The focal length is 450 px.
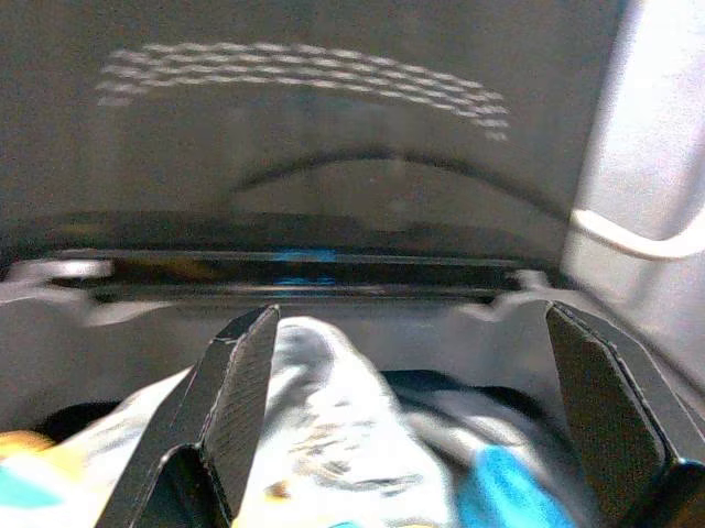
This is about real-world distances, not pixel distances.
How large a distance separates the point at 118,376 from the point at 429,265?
0.230m

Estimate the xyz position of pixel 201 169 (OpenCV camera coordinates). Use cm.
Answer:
(-10.4, -6.2, 30.1)

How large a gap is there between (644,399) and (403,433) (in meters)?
0.237

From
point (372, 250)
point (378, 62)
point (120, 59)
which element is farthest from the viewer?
point (372, 250)

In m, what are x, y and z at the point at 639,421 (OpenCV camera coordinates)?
(0.045, 0.025, 0.070)

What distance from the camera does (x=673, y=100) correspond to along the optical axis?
53.8 centimetres

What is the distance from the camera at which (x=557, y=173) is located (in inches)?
13.90

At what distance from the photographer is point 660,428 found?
0.066 metres

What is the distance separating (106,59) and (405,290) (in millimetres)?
245

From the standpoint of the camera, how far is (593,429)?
0.084 m

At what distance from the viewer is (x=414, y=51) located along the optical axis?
29.9 cm

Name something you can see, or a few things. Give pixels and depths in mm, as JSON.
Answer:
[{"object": "grey garment", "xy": [331, 407], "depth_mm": 270}]

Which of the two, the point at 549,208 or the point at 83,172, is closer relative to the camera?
the point at 83,172

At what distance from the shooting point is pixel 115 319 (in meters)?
0.286

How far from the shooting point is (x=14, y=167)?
266 mm

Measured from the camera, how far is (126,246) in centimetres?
30.1

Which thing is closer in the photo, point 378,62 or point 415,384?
point 378,62

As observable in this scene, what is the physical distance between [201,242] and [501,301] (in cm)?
23.1
